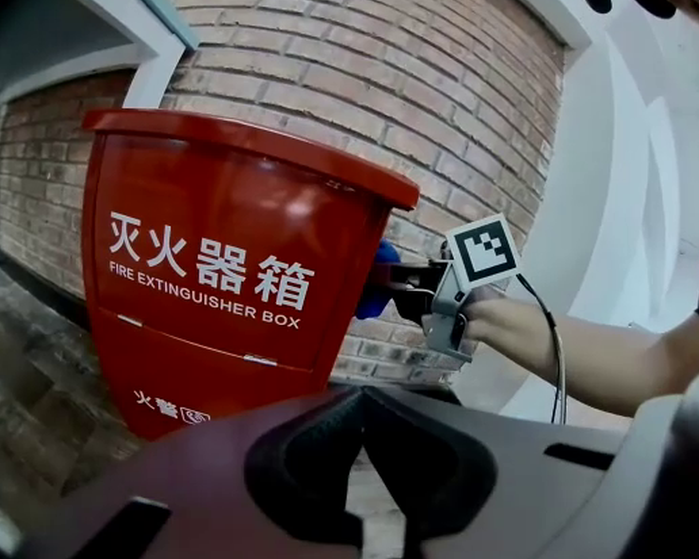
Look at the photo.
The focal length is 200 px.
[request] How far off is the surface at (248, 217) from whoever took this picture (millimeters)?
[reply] 155 mm.
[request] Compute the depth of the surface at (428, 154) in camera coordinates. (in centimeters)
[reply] 37.4 cm.
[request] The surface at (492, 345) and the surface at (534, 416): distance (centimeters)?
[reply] 41.8 cm.
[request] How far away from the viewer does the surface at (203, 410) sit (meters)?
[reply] 0.222 m.
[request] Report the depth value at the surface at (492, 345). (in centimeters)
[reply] 20.2 cm.
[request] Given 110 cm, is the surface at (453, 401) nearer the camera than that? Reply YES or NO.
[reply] YES.
